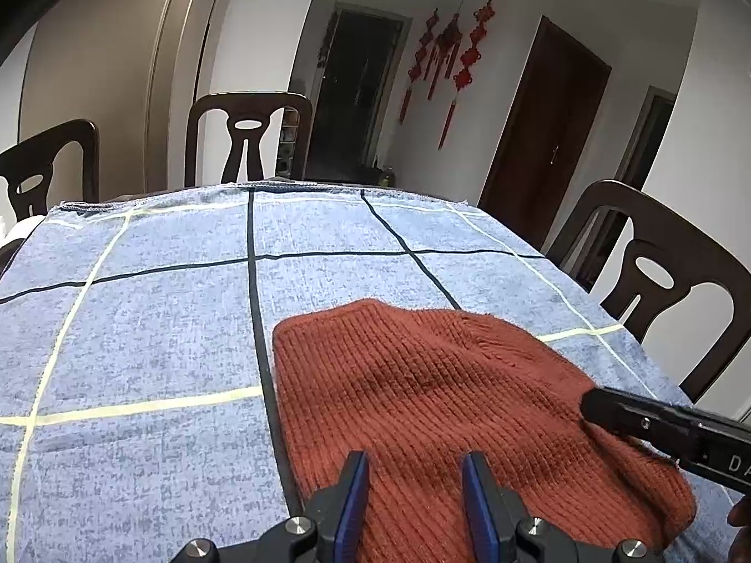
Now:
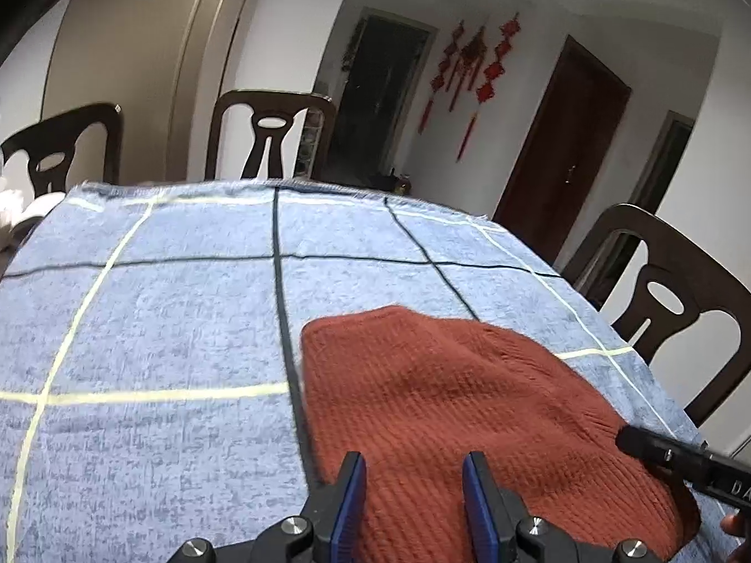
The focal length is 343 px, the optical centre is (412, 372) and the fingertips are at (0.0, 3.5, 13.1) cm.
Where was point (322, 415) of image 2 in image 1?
[294, 416]
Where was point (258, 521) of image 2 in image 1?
[236, 526]
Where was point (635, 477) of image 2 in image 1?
[626, 463]
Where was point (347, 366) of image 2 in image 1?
[319, 365]
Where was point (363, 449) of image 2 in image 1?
[335, 448]
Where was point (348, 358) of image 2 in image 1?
[319, 355]
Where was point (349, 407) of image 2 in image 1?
[322, 407]
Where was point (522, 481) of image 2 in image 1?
[501, 474]
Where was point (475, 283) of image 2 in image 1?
[455, 270]
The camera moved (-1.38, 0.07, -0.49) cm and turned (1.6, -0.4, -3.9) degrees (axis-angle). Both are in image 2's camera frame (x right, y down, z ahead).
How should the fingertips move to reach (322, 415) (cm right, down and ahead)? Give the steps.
In image 1: (294, 416)
Lens distortion: too large to triangulate
Estimated depth ≈ 14.6 cm
Right of the camera ≈ -4.0 cm
Down from the camera ≈ 1.9 cm
From the fingertips = (right, down, depth) - fingertips = (-4.0, 1.9, 14.6) - (0.0, 3.5, 13.1) = (-4.0, -1.6, 1.5) cm
Would closing now pinch that exact spot? no
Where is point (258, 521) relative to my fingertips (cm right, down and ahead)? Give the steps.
In image 1: (236, 526)
Lens distortion: too large to triangulate
Estimated depth ≈ 12.9 cm
Right of the camera ≈ -6.8 cm
Down from the camera ≈ 6.6 cm
From the fingertips = (right, down, depth) - fingertips = (-6.8, 6.6, 12.9) - (0.0, 3.5, 13.1) = (-6.8, 3.1, -0.2) cm
Would closing now pinch that exact spot? no
